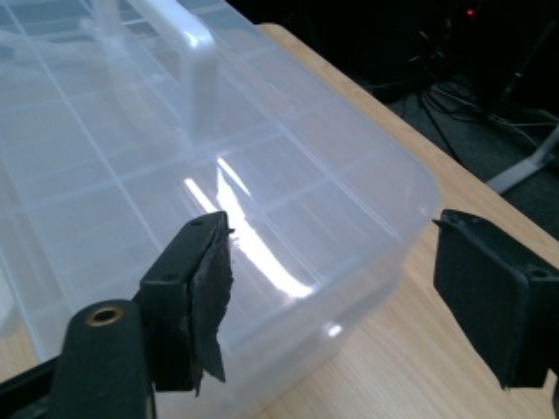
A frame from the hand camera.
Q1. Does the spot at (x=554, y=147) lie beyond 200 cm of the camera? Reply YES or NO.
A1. NO

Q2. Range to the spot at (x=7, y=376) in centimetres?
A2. roughly 27 cm

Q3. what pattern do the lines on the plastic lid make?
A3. a grid

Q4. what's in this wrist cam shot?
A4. A clear plastic container with a handle sits on a light wood table between two black gripper fingers, with cables on the dark floor behind.

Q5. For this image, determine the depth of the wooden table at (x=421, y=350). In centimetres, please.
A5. roughly 31 cm

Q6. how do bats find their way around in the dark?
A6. Many bats use echolocation, making calls and listening for the echoes.

